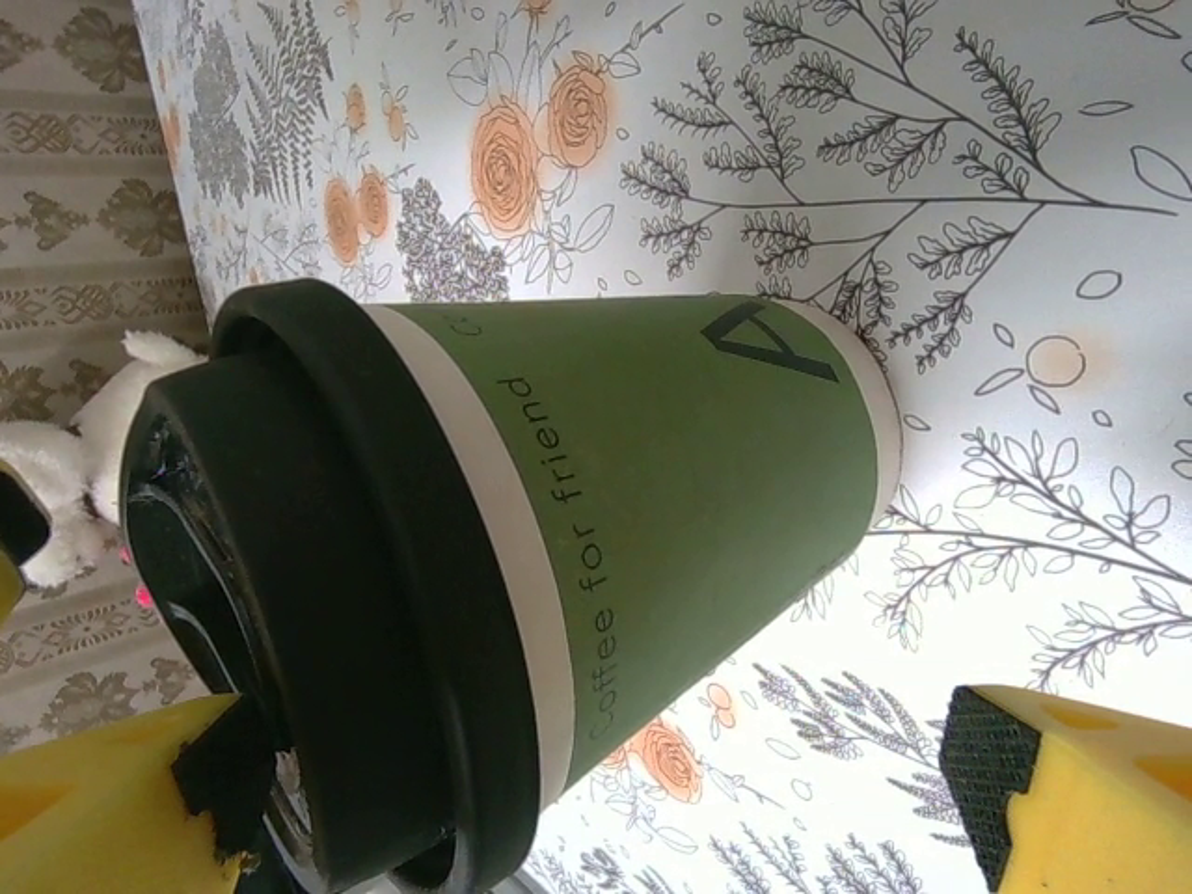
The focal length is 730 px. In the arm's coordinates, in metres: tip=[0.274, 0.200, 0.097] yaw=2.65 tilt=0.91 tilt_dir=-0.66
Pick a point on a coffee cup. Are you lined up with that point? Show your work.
Coffee cup: pixel (634, 503)
Spot straight below the gripper: (610, 723)
Gap right in the image ~ -0.004 m
Gap up in the image ~ 0.027 m
Image right, in the arm's axes = (cos(yaw), sin(yaw)) = (cos(2.65), sin(2.65)) = (-0.882, 0.472)
Image up, in the arm's axes = (-sin(yaw), cos(yaw)) = (-0.472, -0.882)
Move = gap right * image right + gap up * image up = -0.004 * (-0.882, 0.472) + 0.027 * (-0.472, -0.882) = (-0.009, -0.026) m
Target = tip + move = (0.274, 0.200) + (-0.009, -0.026) = (0.265, 0.174) m
Length of the move = sqrt((-0.009)**2 + (-0.026)**2) = 0.028 m
Lined up (within 0.02 m)? 0.028 >= 0.02, so no
